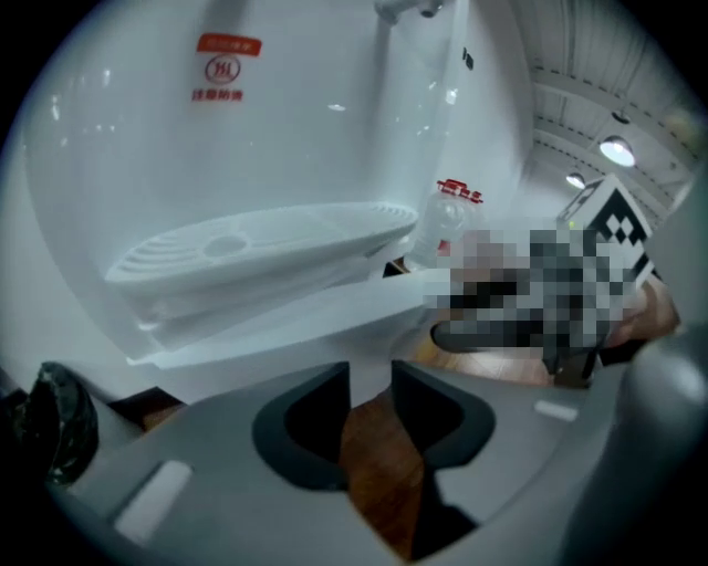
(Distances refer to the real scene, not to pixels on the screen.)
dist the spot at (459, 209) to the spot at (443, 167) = 28.4 cm
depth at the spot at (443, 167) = 74.5 cm
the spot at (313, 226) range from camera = 9.2 cm
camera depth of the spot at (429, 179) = 15.5 cm
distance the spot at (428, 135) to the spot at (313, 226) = 15.2 cm
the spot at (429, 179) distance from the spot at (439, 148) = 3.5 cm
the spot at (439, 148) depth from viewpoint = 13.6 cm
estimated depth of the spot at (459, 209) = 68.5 cm
